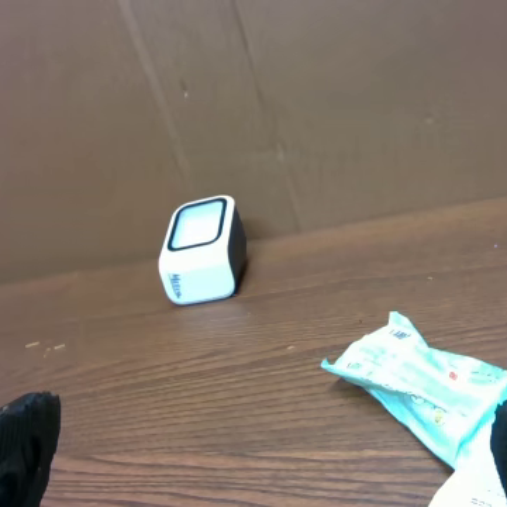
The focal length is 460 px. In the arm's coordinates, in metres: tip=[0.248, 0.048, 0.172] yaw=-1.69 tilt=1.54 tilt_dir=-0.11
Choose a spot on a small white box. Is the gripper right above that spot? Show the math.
Small white box: at (203, 251)
Going straight down, the gripper lands: below the image
Gap right in the image ≈ -0.128 m
Gap up in the image ≈ 0.404 m
Image right, in the arm's axes = (cos(yaw), sin(yaw)) = (cos(-1.69), sin(-1.69)) = (-0.119, -0.993)
Image up, in the arm's axes = (-sin(yaw), cos(yaw)) = (0.993, -0.119)
Move = gap right · image right + gap up · image up = -0.128 · (-0.119, -0.993) + 0.404 · (0.993, -0.119) = (0.416, 0.079) m
New position = tip + move = (0.248, 0.048) + (0.416, 0.079) = (0.664, 0.127) m
Length of the move = √(0.416² + 0.079²) = 0.423 m
Lined up (within 0.02 m)? 0.423 ≥ 0.02, so no
